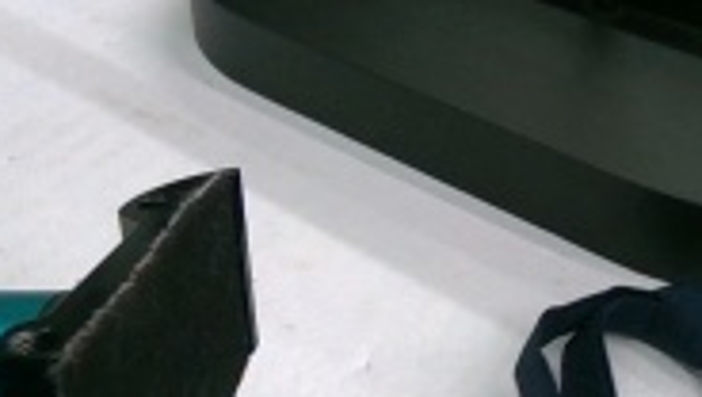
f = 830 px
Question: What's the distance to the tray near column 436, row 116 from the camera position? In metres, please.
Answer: 0.250m

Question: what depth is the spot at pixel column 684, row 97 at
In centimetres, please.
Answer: 30.0cm

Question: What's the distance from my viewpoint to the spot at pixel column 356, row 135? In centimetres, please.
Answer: 28.0cm

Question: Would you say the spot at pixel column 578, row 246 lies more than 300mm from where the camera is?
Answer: no

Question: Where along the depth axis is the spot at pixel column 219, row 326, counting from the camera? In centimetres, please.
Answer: 9.3cm

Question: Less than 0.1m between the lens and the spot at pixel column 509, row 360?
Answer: no

